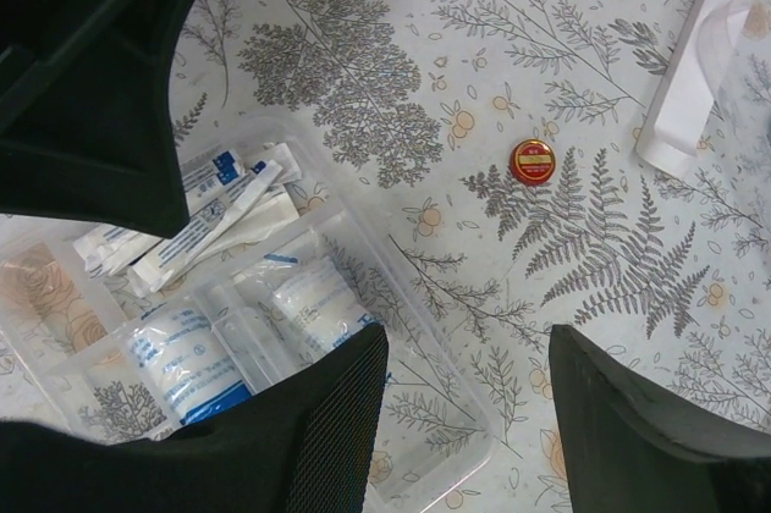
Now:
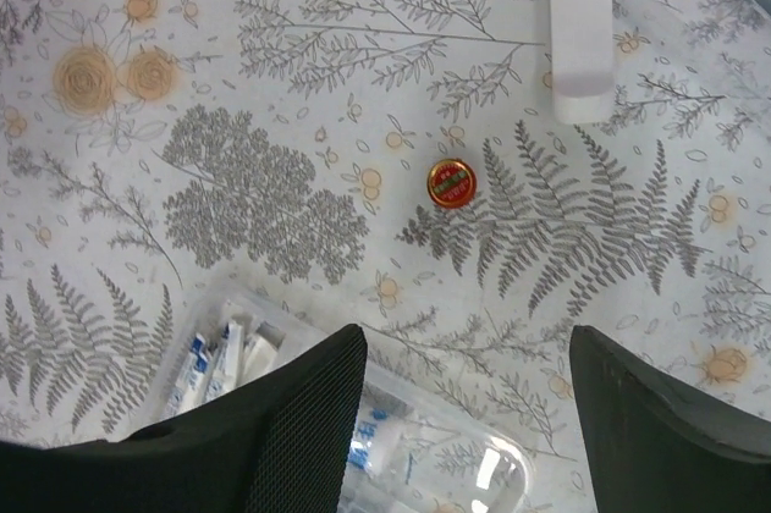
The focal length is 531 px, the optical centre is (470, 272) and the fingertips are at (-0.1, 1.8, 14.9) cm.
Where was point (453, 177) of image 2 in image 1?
[538, 157]
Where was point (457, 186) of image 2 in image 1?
[537, 166]
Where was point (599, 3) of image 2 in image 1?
[705, 100]
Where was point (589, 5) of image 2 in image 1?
[697, 98]
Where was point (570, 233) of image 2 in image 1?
[602, 254]
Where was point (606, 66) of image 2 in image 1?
[692, 144]
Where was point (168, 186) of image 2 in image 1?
[270, 14]
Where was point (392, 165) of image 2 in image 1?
[489, 121]
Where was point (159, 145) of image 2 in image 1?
out of view
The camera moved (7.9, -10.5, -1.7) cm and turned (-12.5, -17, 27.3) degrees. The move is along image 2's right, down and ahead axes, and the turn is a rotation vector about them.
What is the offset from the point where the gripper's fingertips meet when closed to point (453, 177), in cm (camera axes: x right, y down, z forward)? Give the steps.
Match in image 1: (538, 157)
Lens distortion: small
With the camera's turn undone = (538, 157) rotated by (12.5, 17, -27.3) degrees = (614, -45)
Parallax in y = -45 - 177 = -222 px
Pixels from centre = -45 - 272 = -317 px
Depth = (focal length * move down - pixels from centre * move ahead) / parallax = (531 * (-10.5) - (-317) * (-1.7)) / (-222) = (-5575.5 - 538.9) / (-222) = -6114.4 / (-222) = 27.5 cm
Right of the camera = (x - centre x) * depth / focal length = (453 - 470) * 27.5 / 531 = -0.9 cm
Down from the camera = (y - centre y) * depth / focal length = (177 - 272) * 27.5 / 531 = -4.9 cm
Offset = (right, down, depth) - fingertips = (-0.9, -4.9, 27.5) - (-0.1, 1.8, 14.9) = (-0.8, -6.7, 12.6) cm
Between the fingers? no
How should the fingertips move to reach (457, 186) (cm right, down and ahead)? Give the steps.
Match in image 1: (537, 166)
Lens distortion: small
With the camera's turn undone = (537, 166) rotated by (12.5, 17, -27.3) degrees = (617, -34)
Parallax in y = -34 - 186 = -220 px
Pixels from centre = -34 - 272 = -306 px
Depth = (focal length * move down - pixels from centre * move ahead) / parallax = (531 * (-10.5) - (-306) * (-1.7)) / (-220) = (-5575.5 - 520.2) / (-220) = -6095.7 / (-220) = 27.7 cm
Right of the camera = (x - centre x) * depth / focal length = (457 - 470) * 27.7 / 531 = -0.7 cm
Down from the camera = (y - centre y) * depth / focal length = (186 - 272) * 27.7 / 531 = -4.5 cm
Offset = (right, down, depth) - fingertips = (-0.7, -4.5, 27.7) - (-0.1, 1.8, 14.9) = (-0.6, -6.3, 12.8) cm
Between the fingers? no
